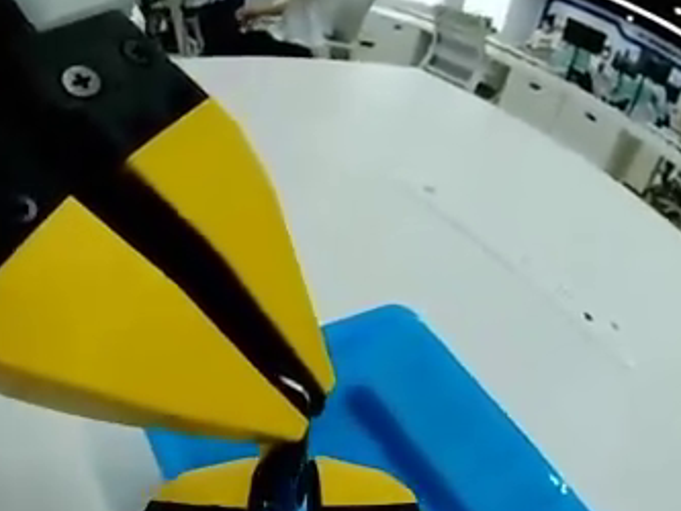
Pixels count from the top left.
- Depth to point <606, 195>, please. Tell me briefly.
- From the viewpoint of this photo, point <606, 195> is 62.7 centimeters away.
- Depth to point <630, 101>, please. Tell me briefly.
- From the viewpoint of this photo, point <630, 101> is 376.1 centimeters away.
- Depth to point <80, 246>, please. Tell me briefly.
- From the viewpoint of this photo, point <80, 246> is 4.0 centimeters away.
